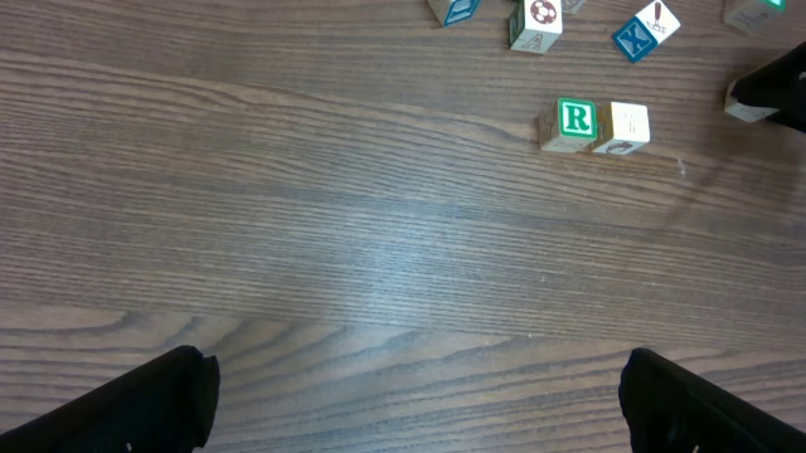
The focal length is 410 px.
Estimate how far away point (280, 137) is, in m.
0.287
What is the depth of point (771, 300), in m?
0.331
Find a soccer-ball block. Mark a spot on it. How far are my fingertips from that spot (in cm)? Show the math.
Where the fingertips would meet: pixel (399, 372), depth ≈ 9.5 cm
Soccer-ball block: pixel (535, 19), depth ≈ 30.6 cm
Forward = object depth - fingertip depth = 30.6 - 9.5 = 21.1 cm
Right of the fingertips ≈ 10.0 cm
Down from the fingertips ≈ -19.0 cm
Total distance = √(forward² + right² + down²) = √(21.1² + 10.0² + (-19.0)²) = 30.1 cm
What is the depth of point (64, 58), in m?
0.271
